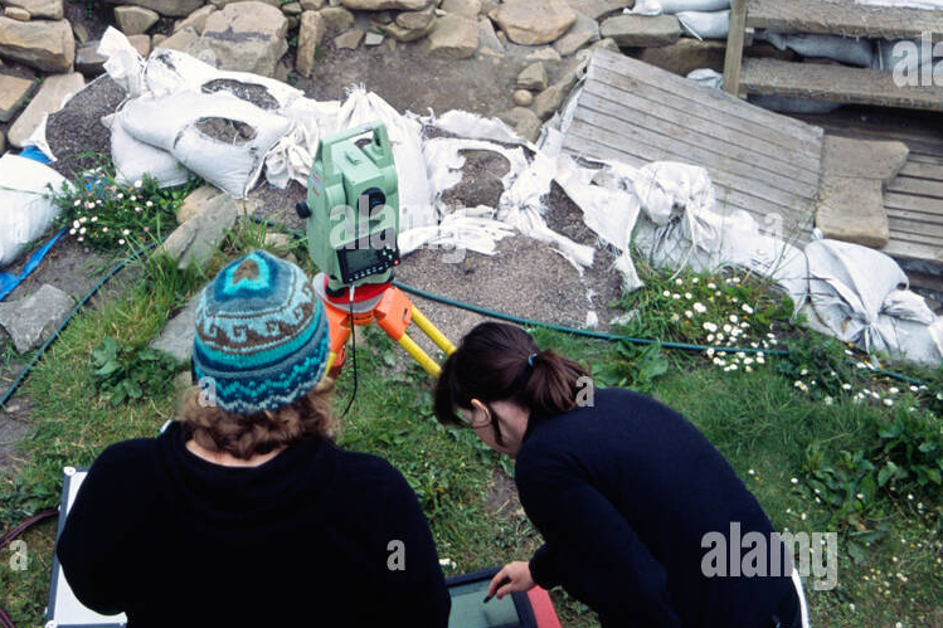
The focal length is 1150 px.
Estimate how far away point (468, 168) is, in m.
4.68
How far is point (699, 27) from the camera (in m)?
5.93
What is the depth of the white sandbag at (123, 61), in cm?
481.2
